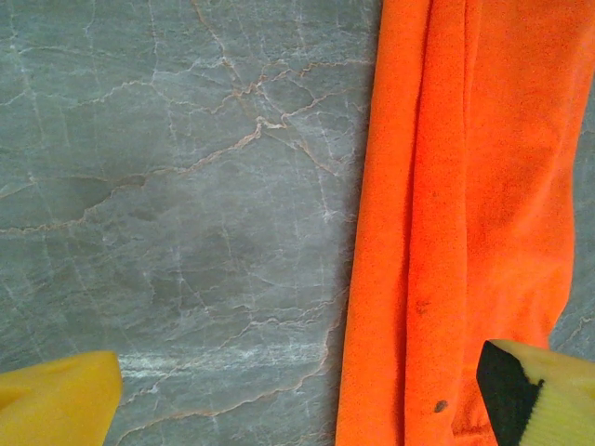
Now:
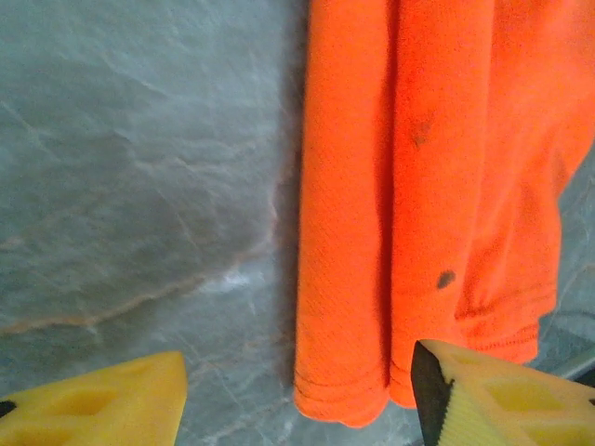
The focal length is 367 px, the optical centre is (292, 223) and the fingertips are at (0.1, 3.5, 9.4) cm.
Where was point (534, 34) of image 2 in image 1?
[506, 234]
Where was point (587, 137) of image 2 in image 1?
[562, 295]
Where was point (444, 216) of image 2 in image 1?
[439, 362]
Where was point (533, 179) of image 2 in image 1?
[519, 327]
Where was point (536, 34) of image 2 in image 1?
[508, 233]
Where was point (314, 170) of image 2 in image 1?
[354, 329]
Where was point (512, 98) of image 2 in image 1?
[492, 276]
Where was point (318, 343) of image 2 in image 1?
[350, 443]
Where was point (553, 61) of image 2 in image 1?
[519, 255]
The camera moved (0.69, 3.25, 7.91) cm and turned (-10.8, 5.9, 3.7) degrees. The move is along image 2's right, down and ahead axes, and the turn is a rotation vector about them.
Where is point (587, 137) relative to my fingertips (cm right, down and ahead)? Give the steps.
Match in image 1: (562, 295)
Lens distortion: small
Corrected for the turn = (562, 295) rotated by (10.8, -5.9, -3.7) degrees = (506, 208)
Parallax in x = 506 - 587 = -81 px
Pixels from centre = 506 - 292 = 214 px
Depth = (focal length · move right - pixels from centre · move ahead) / parallax = (367 · 0.69 - 214 · 7.91) / (-81) = (253.23 - 1692.74) / (-81) = -1439.51 / (-81) = 17.8 cm
Right of the camera ≈ 14.5 cm
Down from the camera ≈ -4.3 cm
Offset = (right, down, depth) - fingertips = (14.5, -4.3, 17.8) - (0.1, 3.5, 9.4) = (14.4, -7.8, 8.4) cm
Would the fingertips close on that exact spot? no
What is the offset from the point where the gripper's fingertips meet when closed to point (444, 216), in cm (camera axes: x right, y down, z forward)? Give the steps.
Match in image 1: (439, 362)
Lens distortion: small
Corrected for the turn = (439, 362) rotated by (10.8, -5.9, -3.7) degrees = (397, 276)
Parallax in y = 276 - 216 = 60 px
Pixels from centre = 276 - 223 = 53 px
Depth = (focal length · move down - pixels from centre · move ahead) / parallax = (367 · 3.25 - 53 · 7.91) / 60 = (1192.75 - 419.23) / 60 = 773.52 / 60 = 12.9 cm
Right of the camera = (x - centre x) · depth / focal length = (444 - 292) · 12.9 / 367 = 5.3 cm
Down from the camera = (y - centre y) · depth / focal length = (216 - 223) · 12.9 / 367 = -0.2 cm
Offset = (right, down, depth) - fingertips = (5.3, -0.2, 12.9) - (0.1, 3.5, 9.4) = (5.2, -3.7, 3.5) cm
Would the fingertips close on that exact spot? no
